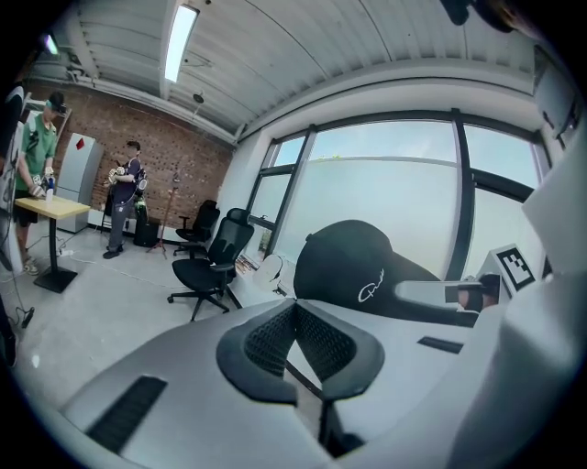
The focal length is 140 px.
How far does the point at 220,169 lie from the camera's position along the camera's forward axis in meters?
2.650

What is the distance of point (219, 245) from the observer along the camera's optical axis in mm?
1463

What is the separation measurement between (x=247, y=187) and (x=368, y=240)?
2.364 metres

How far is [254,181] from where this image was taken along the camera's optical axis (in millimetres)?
2276

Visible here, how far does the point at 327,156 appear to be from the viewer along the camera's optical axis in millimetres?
1486

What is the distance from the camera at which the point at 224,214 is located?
7.488 feet

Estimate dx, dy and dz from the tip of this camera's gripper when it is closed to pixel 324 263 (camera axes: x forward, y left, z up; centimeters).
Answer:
(5.8, -3.0, 1.4)

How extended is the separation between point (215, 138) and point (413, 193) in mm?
3447

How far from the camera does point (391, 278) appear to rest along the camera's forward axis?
146 millimetres

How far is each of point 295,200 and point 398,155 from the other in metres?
1.198

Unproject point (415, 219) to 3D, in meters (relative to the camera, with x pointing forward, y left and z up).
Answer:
(0.810, -0.878, 0.093)

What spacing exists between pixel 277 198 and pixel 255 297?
4.244ft

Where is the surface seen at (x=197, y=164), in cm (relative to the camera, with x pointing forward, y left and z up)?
(230.8, 195.4, 138.3)

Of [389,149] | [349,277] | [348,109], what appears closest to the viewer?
[349,277]

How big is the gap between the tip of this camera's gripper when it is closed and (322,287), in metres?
0.060

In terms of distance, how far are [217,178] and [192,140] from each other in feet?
3.143

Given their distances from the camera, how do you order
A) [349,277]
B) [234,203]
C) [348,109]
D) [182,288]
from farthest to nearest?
[234,203]
[182,288]
[348,109]
[349,277]

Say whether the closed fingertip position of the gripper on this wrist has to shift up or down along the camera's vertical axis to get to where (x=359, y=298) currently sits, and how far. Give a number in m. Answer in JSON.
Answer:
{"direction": "down", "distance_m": 0.024}

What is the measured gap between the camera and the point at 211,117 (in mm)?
2132

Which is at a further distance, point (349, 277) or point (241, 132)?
point (241, 132)

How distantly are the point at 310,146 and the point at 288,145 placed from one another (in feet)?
2.010

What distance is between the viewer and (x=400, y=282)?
0.469 ft

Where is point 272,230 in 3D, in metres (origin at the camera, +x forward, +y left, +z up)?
(1.710, 0.262, 0.023)

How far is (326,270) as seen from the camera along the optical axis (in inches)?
6.43

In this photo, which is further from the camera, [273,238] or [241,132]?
[241,132]

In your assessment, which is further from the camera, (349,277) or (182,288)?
(182,288)

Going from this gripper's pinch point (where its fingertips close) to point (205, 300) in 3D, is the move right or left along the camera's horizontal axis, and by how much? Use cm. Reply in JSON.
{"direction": "left", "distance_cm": 105.4}
